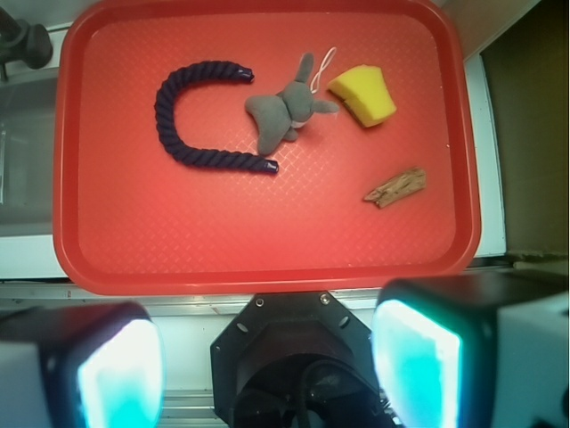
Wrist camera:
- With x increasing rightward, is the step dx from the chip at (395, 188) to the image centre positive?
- no
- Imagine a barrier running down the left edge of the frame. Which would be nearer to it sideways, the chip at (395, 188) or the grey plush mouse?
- the grey plush mouse
